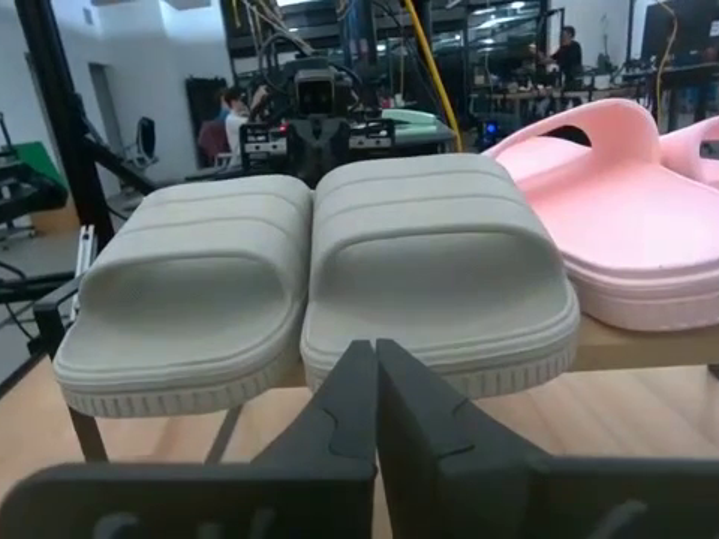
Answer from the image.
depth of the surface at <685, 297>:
17 cm
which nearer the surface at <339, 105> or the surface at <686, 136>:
the surface at <686, 136>
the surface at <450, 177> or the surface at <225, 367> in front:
the surface at <225, 367>
